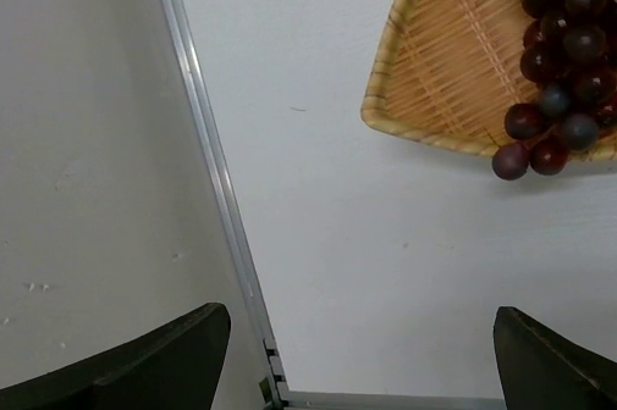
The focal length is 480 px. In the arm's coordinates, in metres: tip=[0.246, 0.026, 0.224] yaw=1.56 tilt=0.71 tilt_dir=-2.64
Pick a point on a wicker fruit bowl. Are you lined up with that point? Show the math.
Wicker fruit bowl: pixel (446, 81)
Where the gripper would land if lowered vertically: (489, 209)
Error right in the image: about -0.025 m
Error up in the image: about 0.084 m
Image right, in the arm's axes = (cos(yaw), sin(yaw)) = (cos(1.56), sin(1.56)) = (0.011, 1.000)
Image up, in the arm's axes = (-sin(yaw), cos(yaw)) = (-1.000, 0.011)
Move = error right * image right + error up * image up = -0.025 * (0.011, 1.000) + 0.084 * (-1.000, 0.011) = (-0.084, -0.024) m
Goal = tip + move = (0.246, 0.026) + (-0.084, -0.024) = (0.162, 0.002) m
Distance to move = sqrt((-0.084)^2 + (-0.024)^2) = 0.087 m
Lined up (within 0.02 m)? 0.087 >= 0.02, so no
